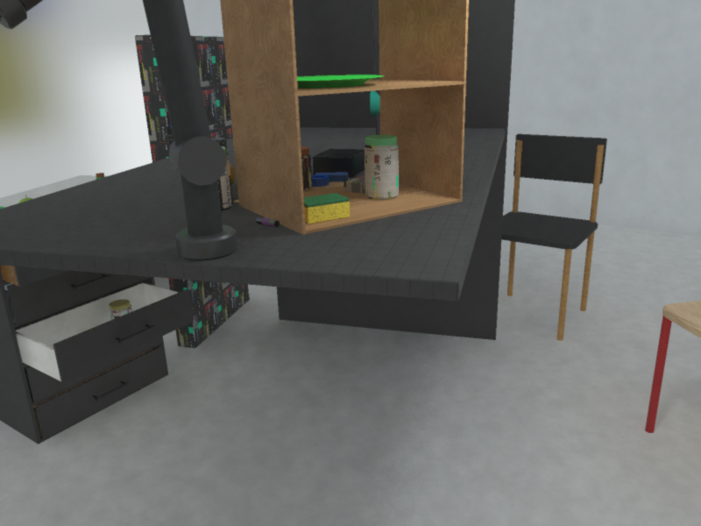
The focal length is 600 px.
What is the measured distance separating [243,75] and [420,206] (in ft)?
1.407

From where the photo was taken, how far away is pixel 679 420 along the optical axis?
6.872 ft

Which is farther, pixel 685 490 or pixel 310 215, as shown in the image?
pixel 685 490

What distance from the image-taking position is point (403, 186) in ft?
4.590

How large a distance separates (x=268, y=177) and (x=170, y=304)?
3.856ft

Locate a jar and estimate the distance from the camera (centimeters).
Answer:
[381, 167], 124.5 centimeters

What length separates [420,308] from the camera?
2.761m

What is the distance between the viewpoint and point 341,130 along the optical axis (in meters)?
2.504

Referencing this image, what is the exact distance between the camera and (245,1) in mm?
1065

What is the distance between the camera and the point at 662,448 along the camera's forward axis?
1.952m

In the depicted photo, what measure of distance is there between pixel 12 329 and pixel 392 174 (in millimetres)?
1420

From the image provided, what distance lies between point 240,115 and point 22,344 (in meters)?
1.284

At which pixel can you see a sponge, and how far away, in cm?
[326,208], 111.6 cm

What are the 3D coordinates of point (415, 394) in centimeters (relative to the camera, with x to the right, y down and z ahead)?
(25.1, 50.8, 230.0)

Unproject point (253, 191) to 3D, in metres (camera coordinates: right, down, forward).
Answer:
(-0.196, -0.145, 1.210)

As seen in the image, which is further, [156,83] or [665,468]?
[156,83]

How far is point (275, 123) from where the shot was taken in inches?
41.97

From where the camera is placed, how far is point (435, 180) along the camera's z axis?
51.68 inches

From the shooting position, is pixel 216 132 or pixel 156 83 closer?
pixel 156 83

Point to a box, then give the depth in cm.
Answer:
(339,161), 153.9 cm
